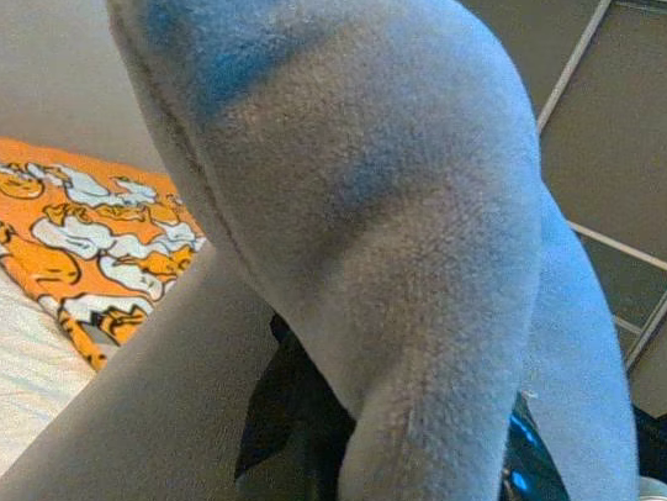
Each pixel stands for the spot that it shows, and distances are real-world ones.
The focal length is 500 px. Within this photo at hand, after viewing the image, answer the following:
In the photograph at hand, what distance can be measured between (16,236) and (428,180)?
0.834m

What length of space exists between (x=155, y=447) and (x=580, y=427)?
0.274ft

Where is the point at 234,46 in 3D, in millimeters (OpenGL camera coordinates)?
(-12, 25, -62)

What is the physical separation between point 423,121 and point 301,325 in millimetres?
30

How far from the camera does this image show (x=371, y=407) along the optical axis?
0.192 ft

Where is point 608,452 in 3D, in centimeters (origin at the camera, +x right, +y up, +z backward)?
(5.8, -4.2, -10.5)

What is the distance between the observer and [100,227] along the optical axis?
902 millimetres

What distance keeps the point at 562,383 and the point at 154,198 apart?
122.6cm

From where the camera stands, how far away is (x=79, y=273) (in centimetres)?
72.3

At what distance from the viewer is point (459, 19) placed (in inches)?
2.86

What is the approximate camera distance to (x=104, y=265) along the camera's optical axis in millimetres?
776

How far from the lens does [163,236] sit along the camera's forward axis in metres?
1.004

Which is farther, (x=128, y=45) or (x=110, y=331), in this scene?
(x=110, y=331)

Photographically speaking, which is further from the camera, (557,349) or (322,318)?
(557,349)

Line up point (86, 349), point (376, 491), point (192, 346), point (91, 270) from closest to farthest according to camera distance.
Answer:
point (376, 491) < point (192, 346) < point (86, 349) < point (91, 270)

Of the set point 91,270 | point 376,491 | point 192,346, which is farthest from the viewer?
point 91,270

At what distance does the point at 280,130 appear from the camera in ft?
0.206

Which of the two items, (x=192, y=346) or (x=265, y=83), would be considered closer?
(x=265, y=83)

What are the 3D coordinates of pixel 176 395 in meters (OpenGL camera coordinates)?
(-0.029, -0.027, -0.094)

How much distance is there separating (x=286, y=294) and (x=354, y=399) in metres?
0.016

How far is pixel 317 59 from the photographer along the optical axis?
6.3cm

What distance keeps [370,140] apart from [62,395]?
549 millimetres

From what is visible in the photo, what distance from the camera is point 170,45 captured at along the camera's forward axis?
0.061 m
